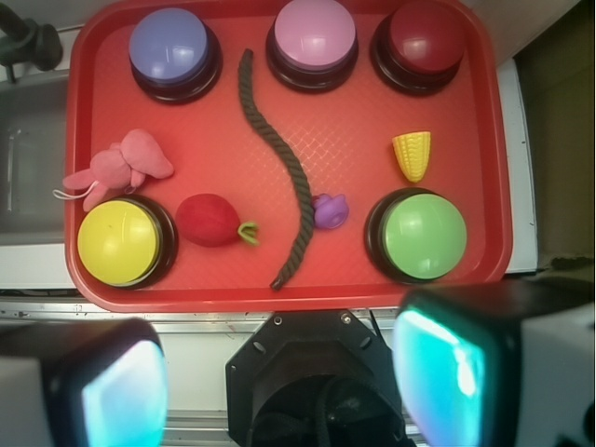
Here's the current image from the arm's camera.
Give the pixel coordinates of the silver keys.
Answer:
Not visible.
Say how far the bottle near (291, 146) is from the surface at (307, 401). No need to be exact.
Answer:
Not in view.
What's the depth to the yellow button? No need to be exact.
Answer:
25 cm.
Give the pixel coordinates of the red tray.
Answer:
(484, 140)
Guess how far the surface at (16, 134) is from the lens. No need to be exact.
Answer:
29 cm.
